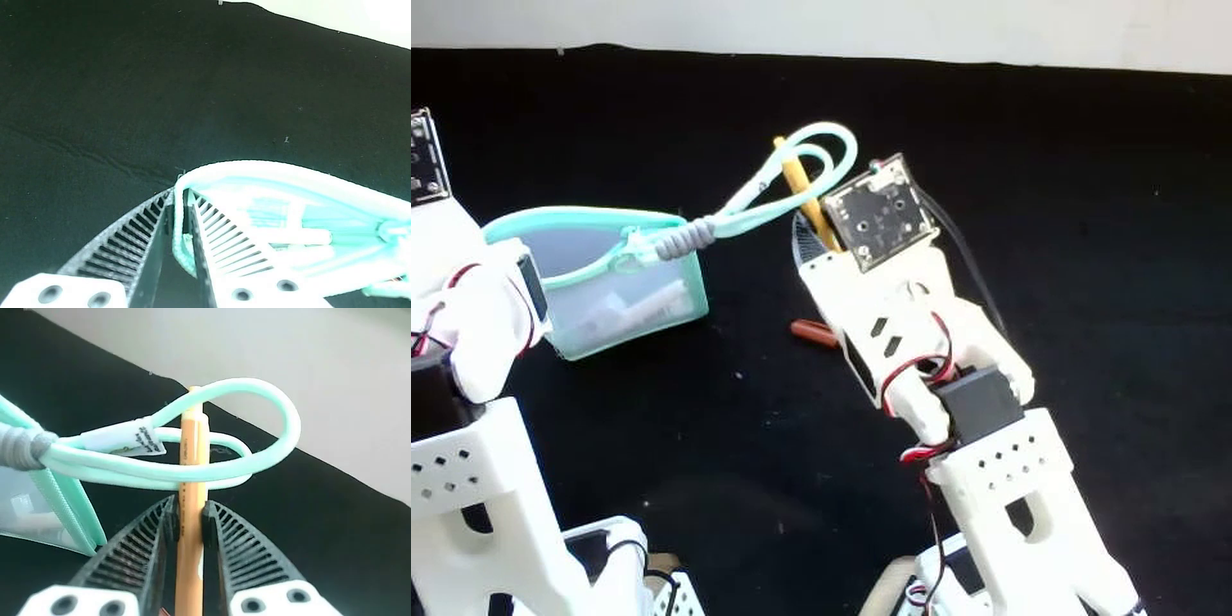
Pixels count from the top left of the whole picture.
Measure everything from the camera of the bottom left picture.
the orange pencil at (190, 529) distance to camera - 133 mm.
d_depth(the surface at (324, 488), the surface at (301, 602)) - 357 mm.
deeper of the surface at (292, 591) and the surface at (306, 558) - The surface at (306, 558).
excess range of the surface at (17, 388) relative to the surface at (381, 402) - 88 mm.
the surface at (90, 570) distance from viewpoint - 88 mm.
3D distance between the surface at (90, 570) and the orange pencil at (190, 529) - 53 mm.
